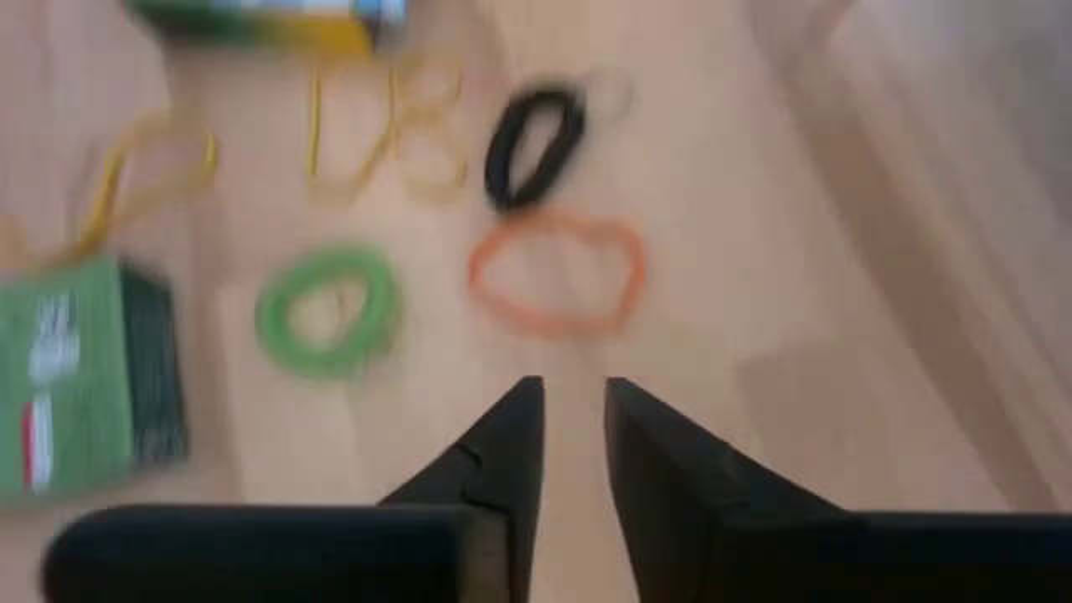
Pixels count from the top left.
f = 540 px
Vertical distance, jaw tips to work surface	8.9 cm
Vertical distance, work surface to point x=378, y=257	0.0 cm
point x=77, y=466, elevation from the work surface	2.8 cm
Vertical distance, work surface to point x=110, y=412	2.7 cm
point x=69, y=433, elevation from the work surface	2.7 cm
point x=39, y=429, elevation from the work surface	2.7 cm
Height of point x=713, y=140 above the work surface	0.0 cm
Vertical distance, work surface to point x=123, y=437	2.7 cm
